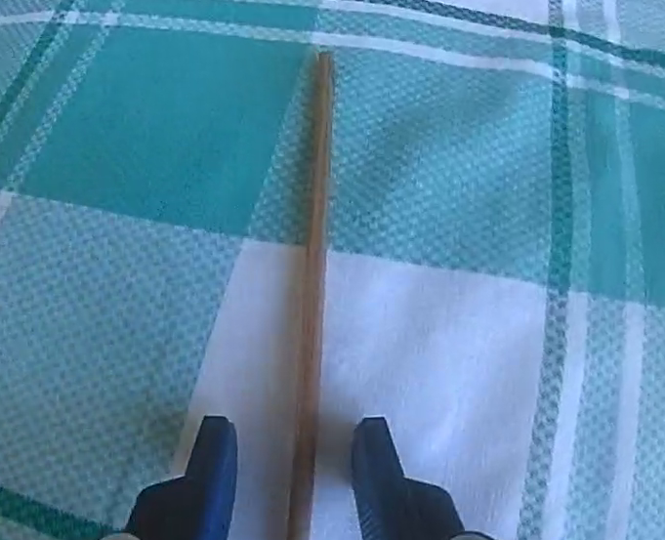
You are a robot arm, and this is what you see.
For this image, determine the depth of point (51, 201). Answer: 0.151 meters.
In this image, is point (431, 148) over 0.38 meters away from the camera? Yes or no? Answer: No.
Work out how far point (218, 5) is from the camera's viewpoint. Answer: 0.186 meters.
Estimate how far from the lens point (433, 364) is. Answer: 0.134 meters.
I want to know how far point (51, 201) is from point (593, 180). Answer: 0.151 meters.
